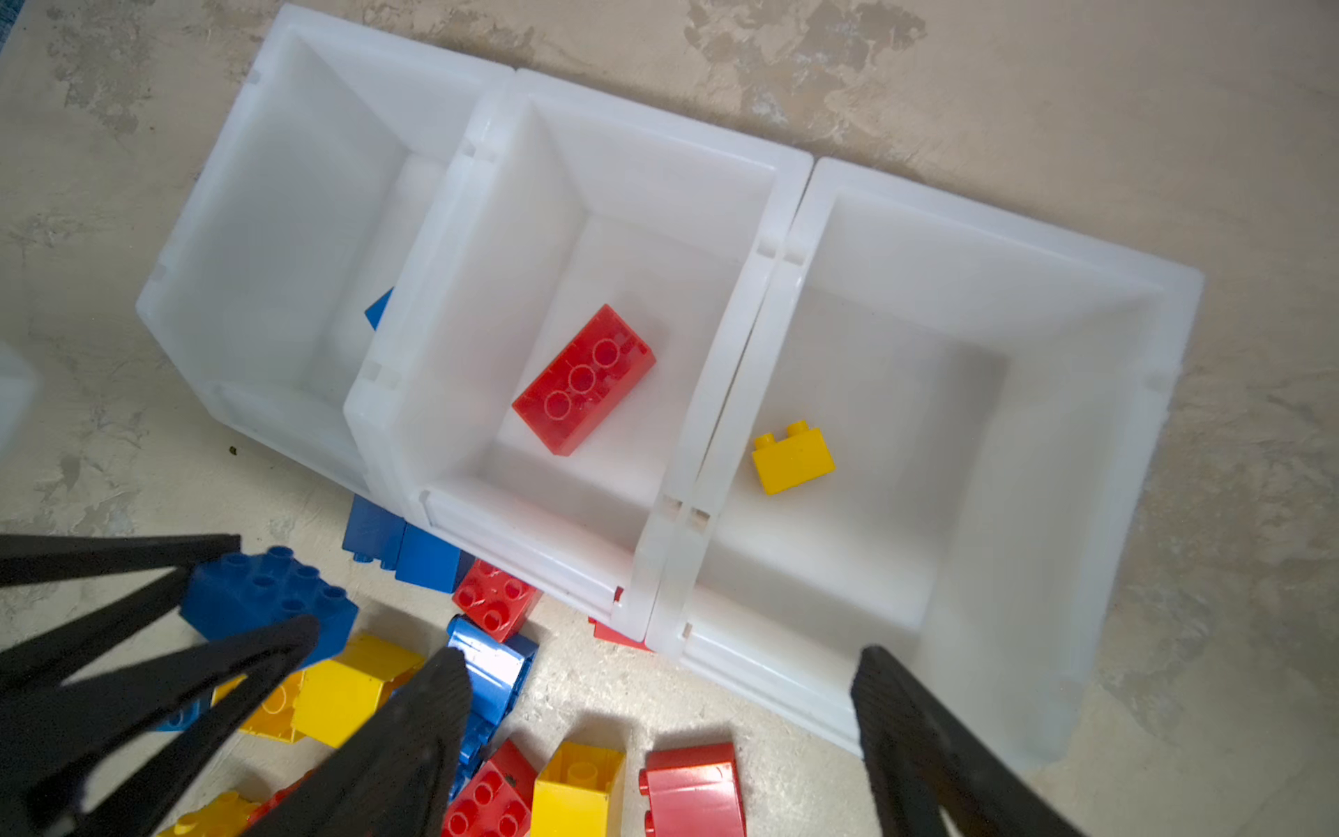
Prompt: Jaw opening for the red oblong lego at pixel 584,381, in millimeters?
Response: about 35 millimeters

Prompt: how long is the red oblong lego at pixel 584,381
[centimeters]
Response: about 6.5 centimeters

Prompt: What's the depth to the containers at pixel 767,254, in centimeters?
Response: about 16.2 centimeters

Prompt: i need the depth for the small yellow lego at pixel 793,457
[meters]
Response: about 0.209 meters

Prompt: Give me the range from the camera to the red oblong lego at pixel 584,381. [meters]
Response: about 0.223 meters

